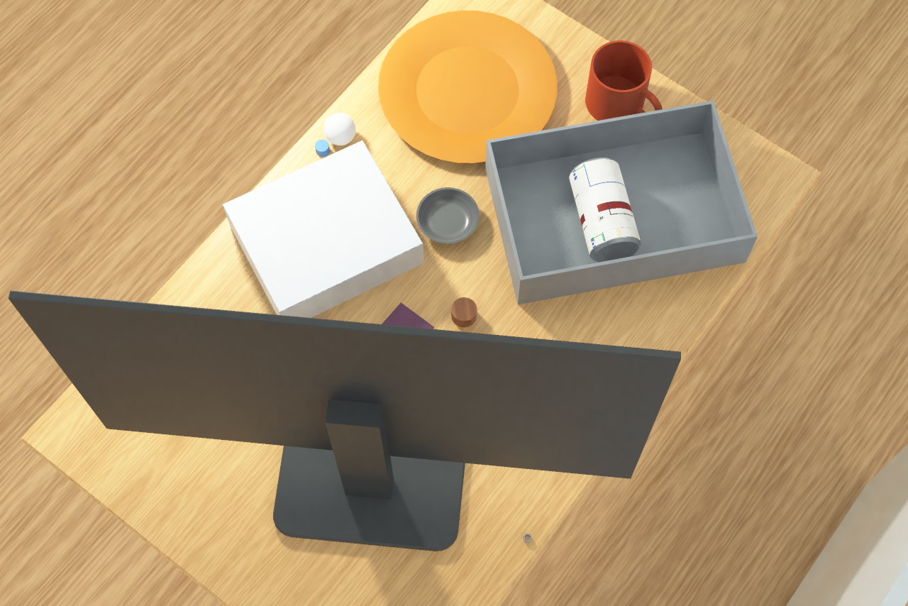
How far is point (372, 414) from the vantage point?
1356 mm

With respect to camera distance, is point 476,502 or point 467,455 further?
point 476,502

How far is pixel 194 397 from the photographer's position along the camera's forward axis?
1405mm

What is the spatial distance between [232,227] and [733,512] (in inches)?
46.25

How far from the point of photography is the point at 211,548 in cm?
158.4

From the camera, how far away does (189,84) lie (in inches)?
110.98

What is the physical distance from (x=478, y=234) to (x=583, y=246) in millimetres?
137

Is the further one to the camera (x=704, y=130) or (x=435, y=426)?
(x=704, y=130)

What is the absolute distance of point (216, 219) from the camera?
2.692 m

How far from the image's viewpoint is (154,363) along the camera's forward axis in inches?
51.98

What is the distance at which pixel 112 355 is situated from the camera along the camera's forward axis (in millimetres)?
1310

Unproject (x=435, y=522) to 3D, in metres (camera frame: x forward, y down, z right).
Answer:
(1.586, 0.258, -0.021)

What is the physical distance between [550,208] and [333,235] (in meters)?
0.290

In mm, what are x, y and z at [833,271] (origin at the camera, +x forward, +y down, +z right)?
(2644, -62, 744)

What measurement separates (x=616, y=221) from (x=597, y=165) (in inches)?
3.20

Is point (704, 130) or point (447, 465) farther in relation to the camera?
point (704, 130)

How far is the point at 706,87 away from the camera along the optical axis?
9.232 ft
